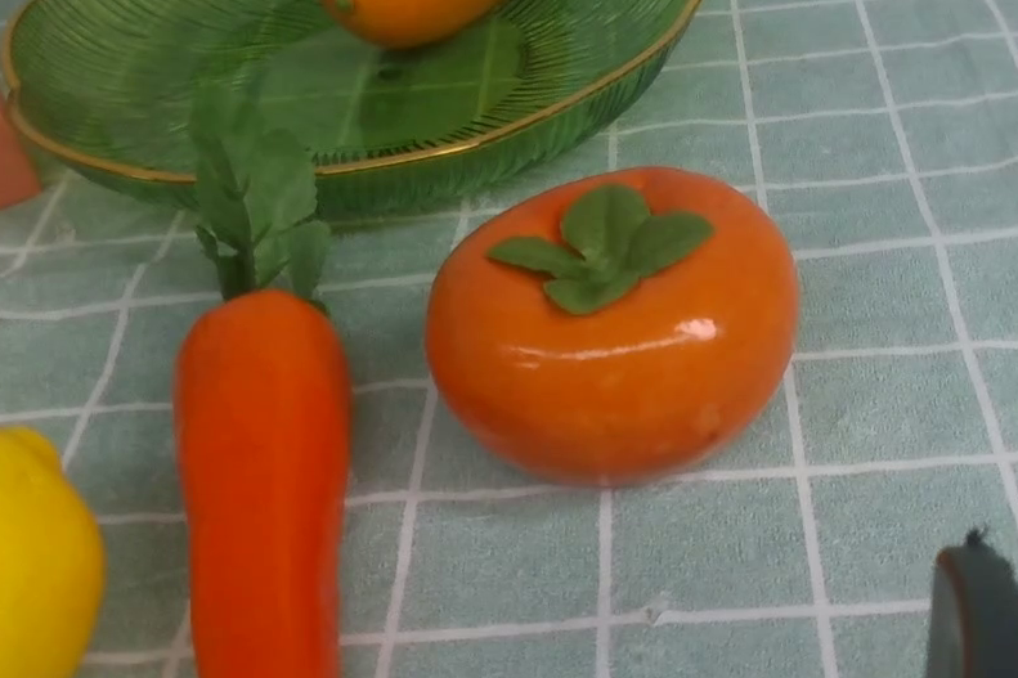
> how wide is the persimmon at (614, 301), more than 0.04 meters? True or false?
True.
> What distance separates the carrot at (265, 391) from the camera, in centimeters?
26.8 centimeters.
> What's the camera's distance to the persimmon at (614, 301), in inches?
9.9 inches.
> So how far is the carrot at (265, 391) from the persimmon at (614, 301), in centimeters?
8.4 centimeters.
